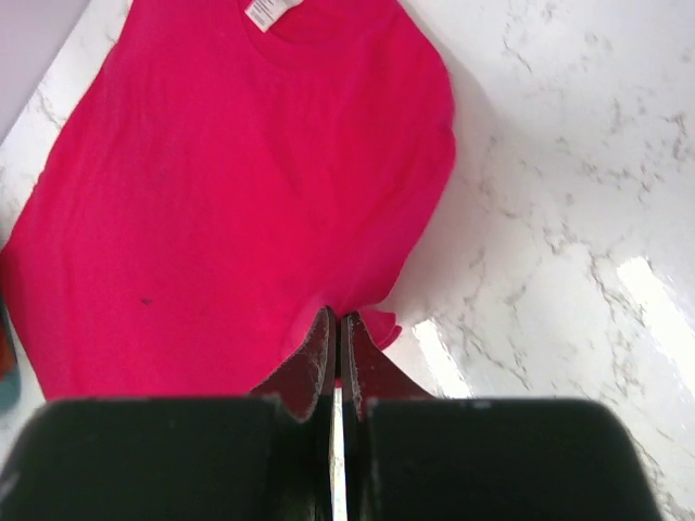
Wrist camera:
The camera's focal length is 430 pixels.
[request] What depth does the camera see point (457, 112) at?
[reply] 0.278 meters
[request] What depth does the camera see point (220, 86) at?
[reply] 0.378 meters
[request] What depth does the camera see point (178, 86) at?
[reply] 0.404 meters
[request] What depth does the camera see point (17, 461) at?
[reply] 0.031 meters
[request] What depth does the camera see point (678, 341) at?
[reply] 0.225 meters
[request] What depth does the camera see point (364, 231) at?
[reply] 0.307 meters
